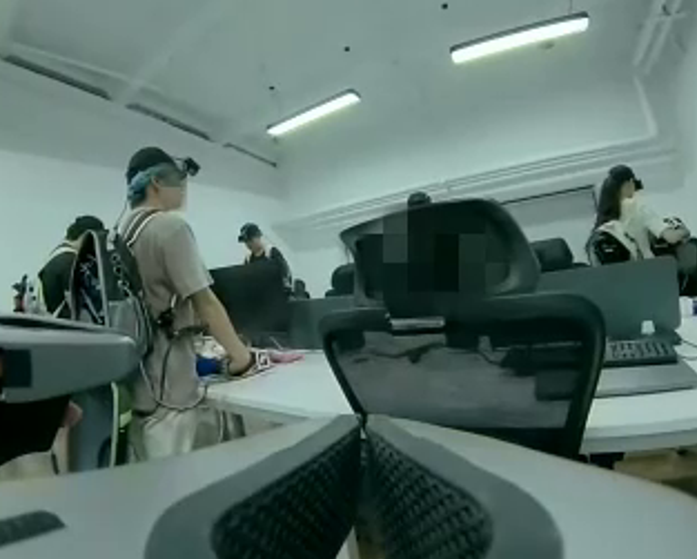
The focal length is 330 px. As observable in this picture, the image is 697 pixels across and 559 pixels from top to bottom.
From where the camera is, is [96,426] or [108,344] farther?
[96,426]

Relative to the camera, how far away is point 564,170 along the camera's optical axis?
3206 mm

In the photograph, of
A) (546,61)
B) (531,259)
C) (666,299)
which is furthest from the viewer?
(546,61)

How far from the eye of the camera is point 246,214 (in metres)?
4.620

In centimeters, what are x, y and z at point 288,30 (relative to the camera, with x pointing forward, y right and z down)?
(267.2, -59.6, -235.1)

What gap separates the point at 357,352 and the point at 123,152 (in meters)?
3.987

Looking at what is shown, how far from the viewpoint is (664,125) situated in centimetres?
246.5

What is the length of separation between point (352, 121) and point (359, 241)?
439.3 centimetres

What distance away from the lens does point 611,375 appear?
640 millimetres

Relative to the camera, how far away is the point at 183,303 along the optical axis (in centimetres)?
112.7

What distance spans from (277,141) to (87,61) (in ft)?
9.912

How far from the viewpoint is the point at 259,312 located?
1616 millimetres

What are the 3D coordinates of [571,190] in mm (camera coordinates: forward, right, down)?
(3380, 2604, -1003)

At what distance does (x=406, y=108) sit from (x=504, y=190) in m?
1.664

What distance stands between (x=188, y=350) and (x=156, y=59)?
3.054 metres

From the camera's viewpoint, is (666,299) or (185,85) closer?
(666,299)

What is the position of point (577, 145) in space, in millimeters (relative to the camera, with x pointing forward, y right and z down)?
(3059, 2527, -1433)

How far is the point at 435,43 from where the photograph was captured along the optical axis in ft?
9.675

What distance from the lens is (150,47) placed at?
2.570m

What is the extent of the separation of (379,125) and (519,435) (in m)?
4.402

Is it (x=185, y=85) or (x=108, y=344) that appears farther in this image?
(x=185, y=85)

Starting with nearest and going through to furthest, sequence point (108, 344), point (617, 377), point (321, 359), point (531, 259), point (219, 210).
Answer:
1. point (108, 344)
2. point (531, 259)
3. point (617, 377)
4. point (321, 359)
5. point (219, 210)

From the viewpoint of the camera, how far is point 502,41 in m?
2.204
